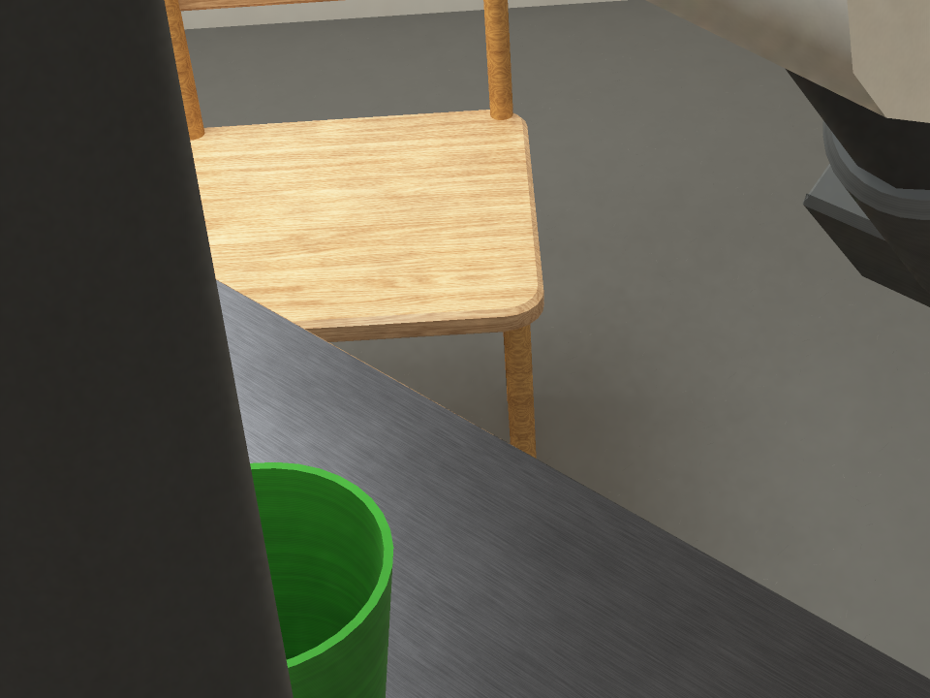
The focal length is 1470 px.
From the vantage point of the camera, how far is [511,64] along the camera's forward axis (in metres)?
2.877

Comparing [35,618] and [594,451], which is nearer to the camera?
[35,618]

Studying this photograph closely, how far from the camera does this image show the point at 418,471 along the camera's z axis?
637mm

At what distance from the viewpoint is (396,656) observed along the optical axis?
0.558 meters

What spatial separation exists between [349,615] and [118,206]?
365 millimetres

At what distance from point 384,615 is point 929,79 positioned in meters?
0.265

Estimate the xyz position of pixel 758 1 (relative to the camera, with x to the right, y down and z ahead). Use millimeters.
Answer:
(48, -57, 242)

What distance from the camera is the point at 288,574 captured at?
514 mm

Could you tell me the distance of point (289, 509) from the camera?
0.499 m

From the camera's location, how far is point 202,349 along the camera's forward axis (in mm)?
185

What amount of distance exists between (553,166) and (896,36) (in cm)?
235.6

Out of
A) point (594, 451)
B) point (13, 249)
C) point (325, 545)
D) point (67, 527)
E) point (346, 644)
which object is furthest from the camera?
point (594, 451)

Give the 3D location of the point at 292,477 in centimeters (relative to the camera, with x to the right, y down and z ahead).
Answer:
(-5.8, 4.3, 49.2)

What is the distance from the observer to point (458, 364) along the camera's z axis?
2161 mm

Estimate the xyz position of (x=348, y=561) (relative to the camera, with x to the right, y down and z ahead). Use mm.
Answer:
(-39, 72, 498)

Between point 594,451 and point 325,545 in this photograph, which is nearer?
point 325,545

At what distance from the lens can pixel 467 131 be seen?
177.8cm

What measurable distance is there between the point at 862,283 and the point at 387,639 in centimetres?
190.1

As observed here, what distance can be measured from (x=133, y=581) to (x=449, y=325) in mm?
1314

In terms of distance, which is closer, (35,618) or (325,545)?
(35,618)

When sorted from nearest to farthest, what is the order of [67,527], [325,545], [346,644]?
[67,527]
[346,644]
[325,545]

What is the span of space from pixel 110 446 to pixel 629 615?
0.415m

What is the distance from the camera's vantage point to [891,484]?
1913 millimetres
